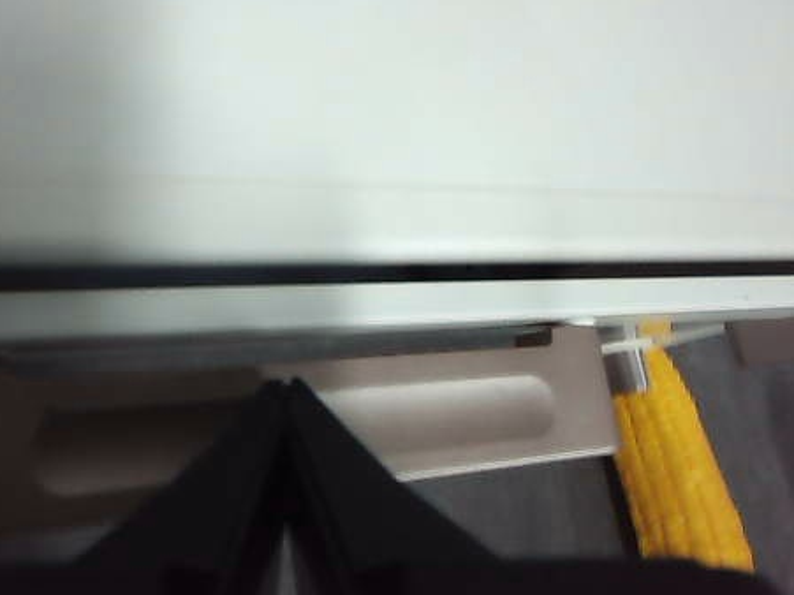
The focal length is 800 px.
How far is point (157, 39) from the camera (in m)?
0.130
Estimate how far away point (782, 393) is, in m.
0.460
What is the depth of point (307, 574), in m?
0.105
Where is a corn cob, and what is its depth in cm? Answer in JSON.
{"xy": [678, 462], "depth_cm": 36.9}
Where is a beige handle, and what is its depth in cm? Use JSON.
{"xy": [168, 453], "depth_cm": 13.5}
